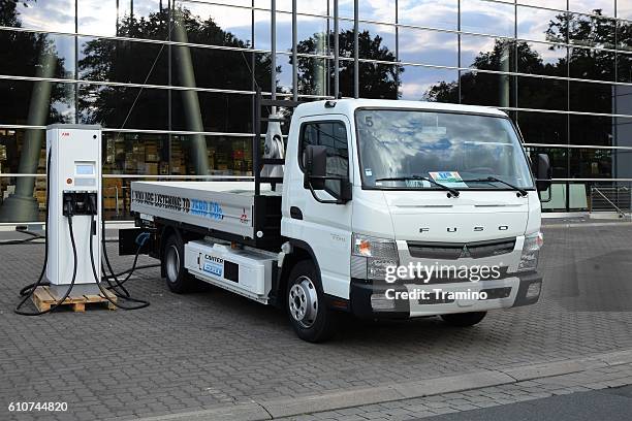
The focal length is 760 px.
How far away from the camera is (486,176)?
7.59 meters

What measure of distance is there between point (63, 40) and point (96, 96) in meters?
1.70

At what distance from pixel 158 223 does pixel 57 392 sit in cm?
580

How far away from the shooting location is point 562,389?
6.38 meters

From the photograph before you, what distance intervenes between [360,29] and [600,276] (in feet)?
45.8

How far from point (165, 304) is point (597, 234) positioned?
1634 centimetres

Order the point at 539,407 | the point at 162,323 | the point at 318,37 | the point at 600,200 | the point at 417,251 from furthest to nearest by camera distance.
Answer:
the point at 600,200, the point at 318,37, the point at 162,323, the point at 417,251, the point at 539,407

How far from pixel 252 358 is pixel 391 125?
2634 millimetres

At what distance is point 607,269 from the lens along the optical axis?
1434 centimetres

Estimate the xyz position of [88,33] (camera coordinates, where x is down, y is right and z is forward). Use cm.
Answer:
(-484, -622, 2075)

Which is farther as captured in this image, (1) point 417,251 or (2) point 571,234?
(2) point 571,234

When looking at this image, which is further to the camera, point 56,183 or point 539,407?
point 56,183

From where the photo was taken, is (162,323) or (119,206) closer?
(162,323)

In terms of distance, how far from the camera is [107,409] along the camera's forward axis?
5527mm

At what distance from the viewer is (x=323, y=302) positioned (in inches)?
295

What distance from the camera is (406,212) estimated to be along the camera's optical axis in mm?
6973

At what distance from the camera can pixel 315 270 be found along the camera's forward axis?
7594mm

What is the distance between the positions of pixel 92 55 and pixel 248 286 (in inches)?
564

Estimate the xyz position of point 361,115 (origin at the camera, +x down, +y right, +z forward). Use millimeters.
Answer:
(-933, 449, 7422)

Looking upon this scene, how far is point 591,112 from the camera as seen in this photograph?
2912 cm

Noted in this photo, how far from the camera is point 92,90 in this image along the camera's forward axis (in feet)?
67.9

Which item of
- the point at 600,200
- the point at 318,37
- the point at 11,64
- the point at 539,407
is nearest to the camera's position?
the point at 539,407

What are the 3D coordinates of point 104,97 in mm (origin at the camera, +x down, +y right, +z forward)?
(-3090, -5771, 20766)
